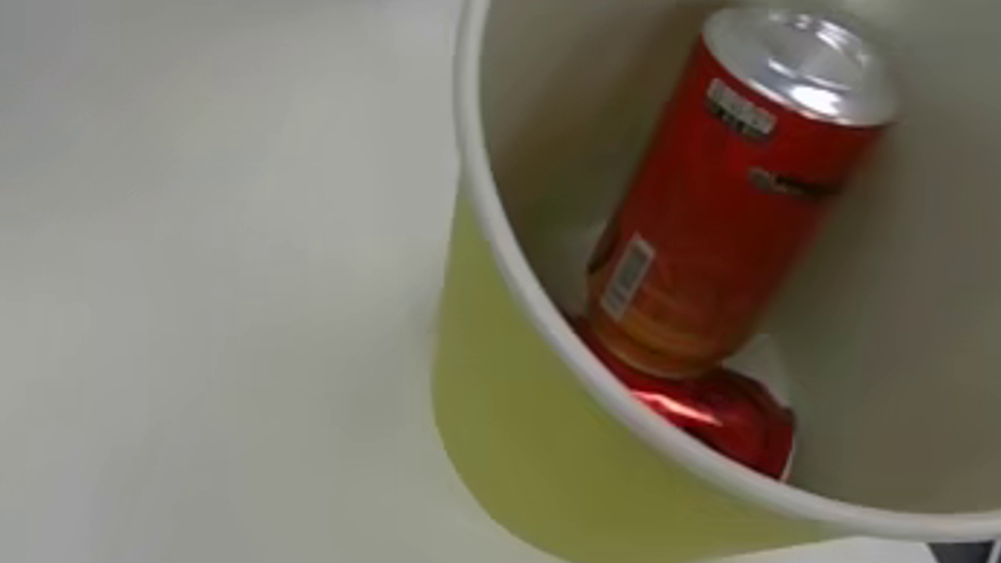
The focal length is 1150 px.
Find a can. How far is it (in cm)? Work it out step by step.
Location: (758, 132)
Edge pixels: (653, 371), (824, 19)
Span in pixels = √((824 - 653)² + (371 - 19)²) = 391 px
Actual span ≈ 12.9 cm
Distance = focal length × actual span / span in pixels = 1150 × 12.9 / 391 = 37.9 cm
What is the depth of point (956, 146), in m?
0.368
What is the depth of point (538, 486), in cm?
37.8
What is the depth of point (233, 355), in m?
0.505
